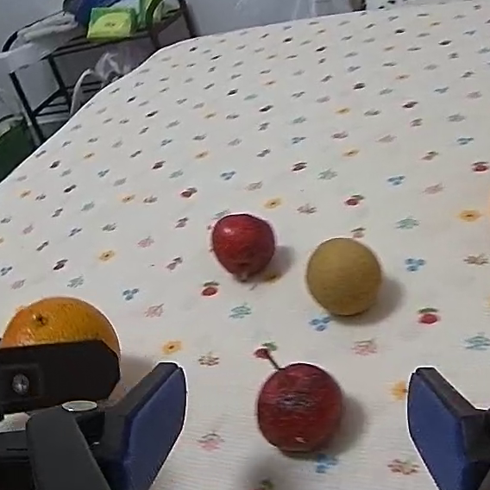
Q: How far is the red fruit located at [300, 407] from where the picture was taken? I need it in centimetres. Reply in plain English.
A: From the viewpoint of this photo, the red fruit located at [300, 407] is 17.3 centimetres away.
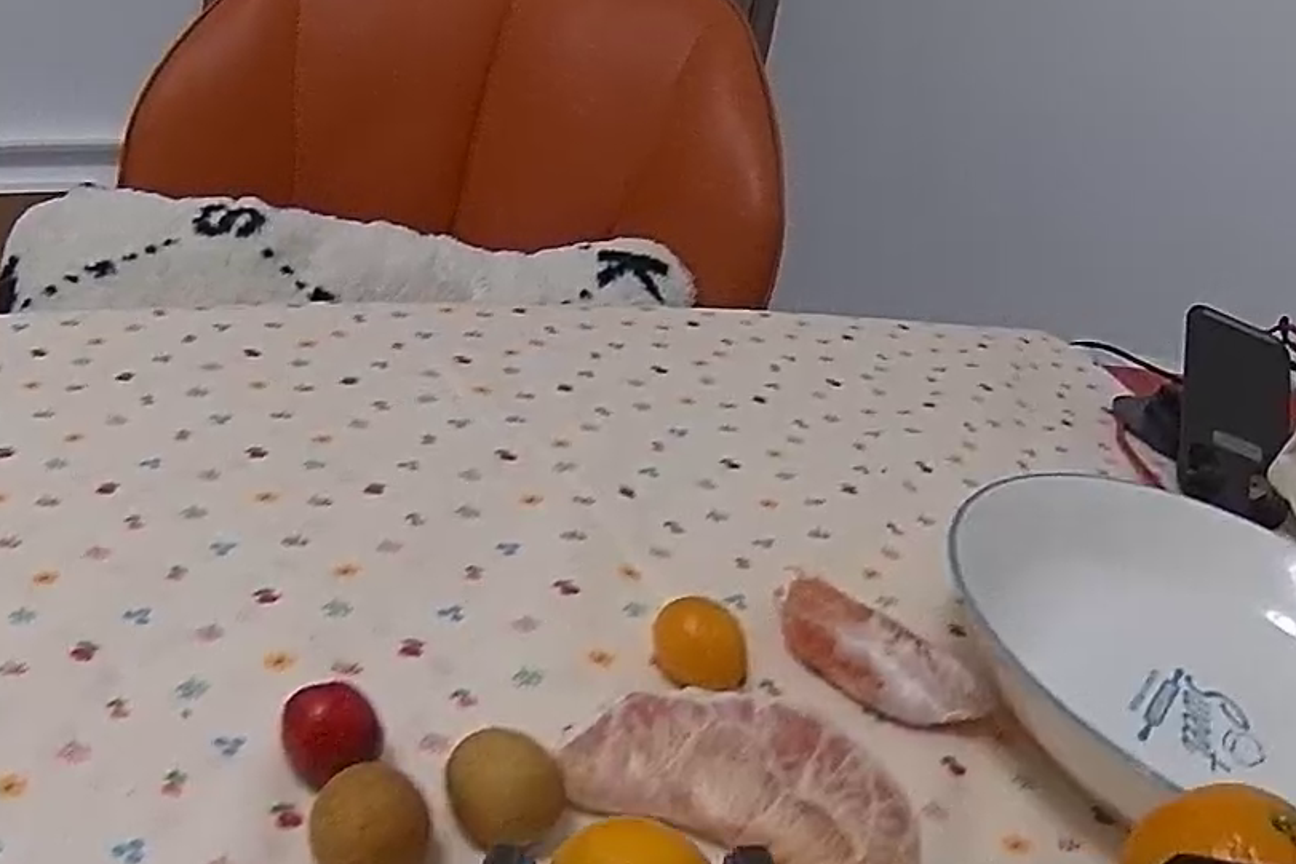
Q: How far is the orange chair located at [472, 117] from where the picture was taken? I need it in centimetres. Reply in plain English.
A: From the viewpoint of this photo, the orange chair located at [472, 117] is 83.5 centimetres away.
